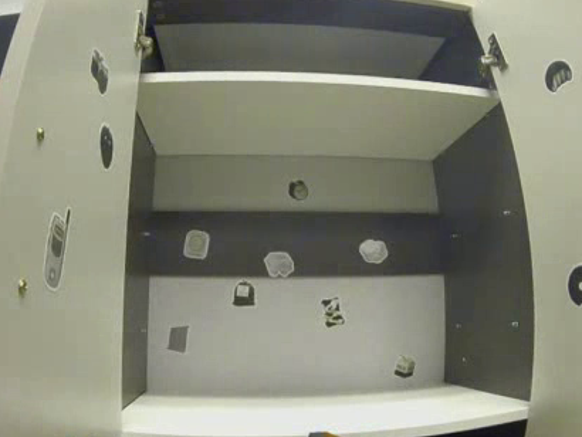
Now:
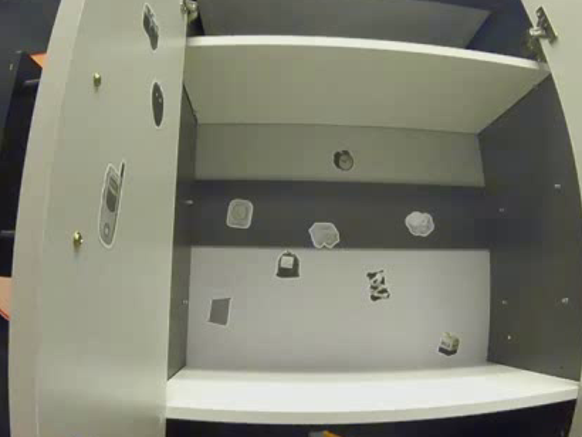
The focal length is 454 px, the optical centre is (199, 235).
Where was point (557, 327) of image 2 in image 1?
[509, 349]
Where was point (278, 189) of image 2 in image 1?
[234, 220]
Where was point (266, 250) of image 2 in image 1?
[222, 279]
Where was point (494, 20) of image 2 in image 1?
[448, 48]
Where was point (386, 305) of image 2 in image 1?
[342, 331]
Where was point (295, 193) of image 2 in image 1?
[251, 224]
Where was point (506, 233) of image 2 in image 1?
[459, 258]
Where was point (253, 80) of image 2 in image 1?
[207, 113]
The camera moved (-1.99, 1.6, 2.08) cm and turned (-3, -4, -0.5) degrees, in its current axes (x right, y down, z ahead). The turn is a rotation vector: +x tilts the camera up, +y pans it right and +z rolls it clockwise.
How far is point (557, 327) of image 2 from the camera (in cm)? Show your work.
In image 1: (509, 349)
Lens distortion: too large to triangulate
Estimated depth ≈ 43.4 cm
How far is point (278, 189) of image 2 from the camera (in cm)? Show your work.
In image 1: (234, 220)
Lens distortion: too large to triangulate
Estimated depth ≈ 76.4 cm
